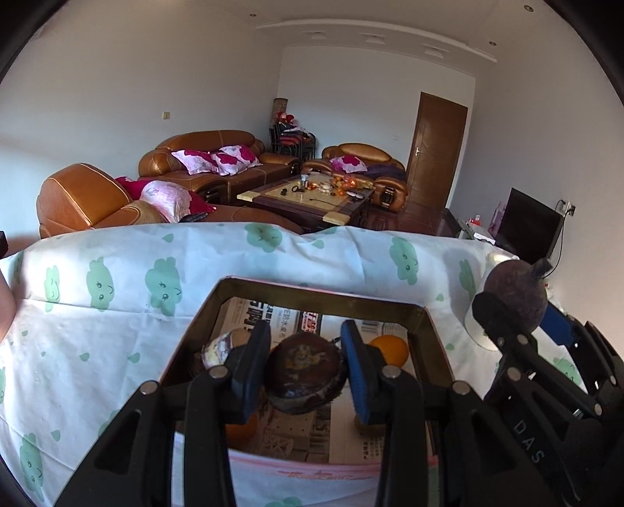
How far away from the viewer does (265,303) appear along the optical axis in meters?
0.230

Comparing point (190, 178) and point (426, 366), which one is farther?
point (190, 178)

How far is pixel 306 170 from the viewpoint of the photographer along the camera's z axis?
3.288 meters

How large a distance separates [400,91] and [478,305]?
14.926ft

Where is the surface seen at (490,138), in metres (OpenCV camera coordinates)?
(2.628, -1.814, 2.225)

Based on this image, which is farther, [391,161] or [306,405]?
[391,161]

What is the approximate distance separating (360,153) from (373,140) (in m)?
0.521

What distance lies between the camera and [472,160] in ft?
9.423

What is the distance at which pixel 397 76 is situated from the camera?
2.939 metres

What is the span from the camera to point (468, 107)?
2752mm

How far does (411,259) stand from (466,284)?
0.104m

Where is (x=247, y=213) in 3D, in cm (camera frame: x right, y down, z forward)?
(-35.6, -32.9, 143.1)

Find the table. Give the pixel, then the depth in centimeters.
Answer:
(117, 335), 17.8 centimeters

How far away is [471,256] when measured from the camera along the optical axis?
0.318m

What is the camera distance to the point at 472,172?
2.889 metres

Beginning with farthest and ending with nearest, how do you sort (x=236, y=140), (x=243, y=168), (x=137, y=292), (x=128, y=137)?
(x=236, y=140) → (x=243, y=168) → (x=128, y=137) → (x=137, y=292)

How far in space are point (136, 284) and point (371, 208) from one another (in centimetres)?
333.7

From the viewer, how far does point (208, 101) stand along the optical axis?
2406mm
